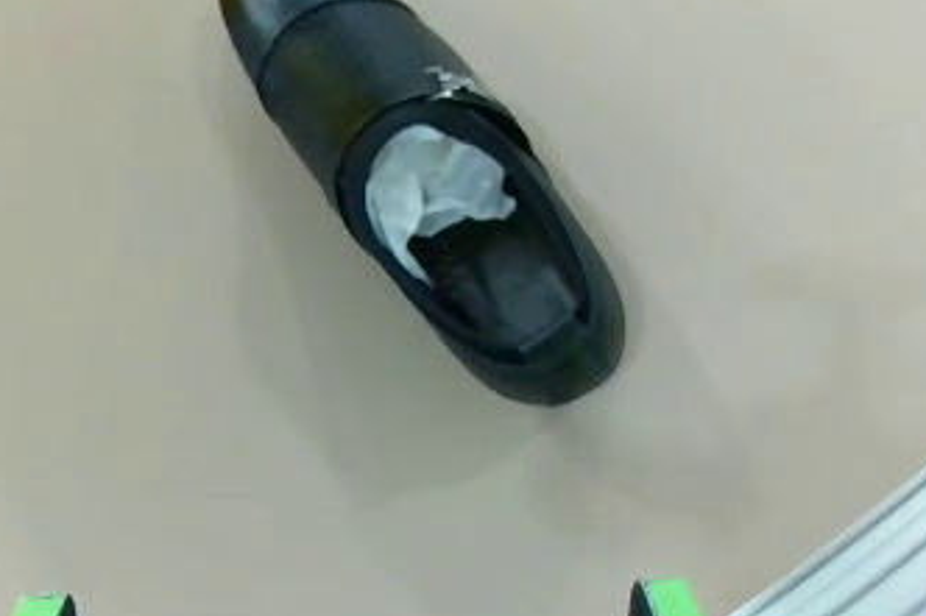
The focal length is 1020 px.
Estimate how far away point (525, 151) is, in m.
0.398
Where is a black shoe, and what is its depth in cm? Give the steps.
Position in the image: (350, 71)
Edge pixels: (345, 219), (506, 109)
Size in the image = sqrt((506 - 345)^2 + (219 - 109)^2) = 195 px
Physical size ≈ 7.9 cm
Depth = focal length * physical size / size in the image = 1020 * 7.9 / 195 = 41.3 cm
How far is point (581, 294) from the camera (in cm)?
38.4
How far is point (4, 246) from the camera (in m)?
0.542
